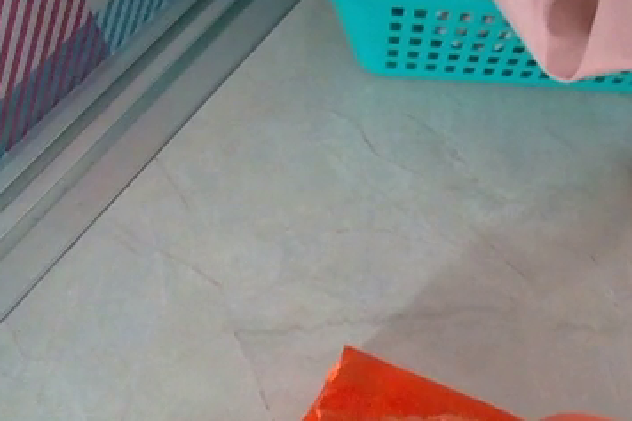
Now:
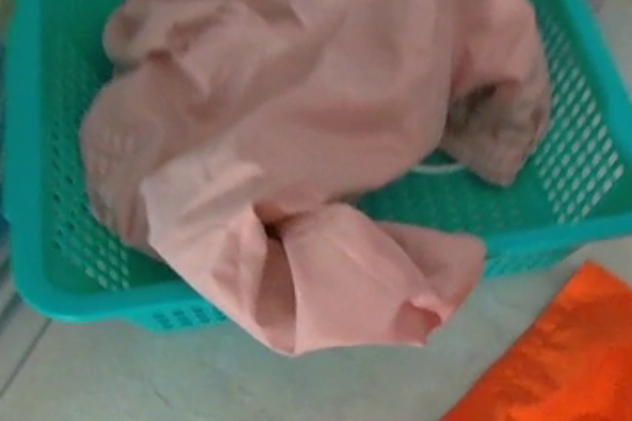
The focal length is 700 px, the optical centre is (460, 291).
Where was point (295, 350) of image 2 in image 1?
[576, 73]
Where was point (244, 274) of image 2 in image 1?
out of view
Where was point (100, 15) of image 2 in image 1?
out of view
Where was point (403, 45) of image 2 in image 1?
out of view
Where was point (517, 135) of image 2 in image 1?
out of view
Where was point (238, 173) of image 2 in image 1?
out of view
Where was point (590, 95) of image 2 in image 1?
out of view
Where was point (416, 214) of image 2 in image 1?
out of view
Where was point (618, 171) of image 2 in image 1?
out of view
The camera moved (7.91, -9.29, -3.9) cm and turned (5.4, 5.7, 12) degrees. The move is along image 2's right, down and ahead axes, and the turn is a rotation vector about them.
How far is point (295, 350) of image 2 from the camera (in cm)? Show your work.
In image 1: (576, 73)
Lens distortion: small
Corrected for the turn = (576, 73) rotated by (-5.4, -5.7, -12) degrees = (465, 133)
Parallax in y = 133 - 350 = -217 px
Pixels from centre = 133 - 291 = -158 px
Depth = (focal length × move down - pixels from centre × move ahead) / parallax = (700 × (-9.29) - (-158) × (-3.9)) / (-217) = (-6503 - 616.2) / (-217) = -7119.2 / (-217) = 32.8 cm
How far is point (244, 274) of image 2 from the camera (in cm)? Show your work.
In image 1: out of view, so can't triangulate
Depth by eye ≈ 31.0 cm
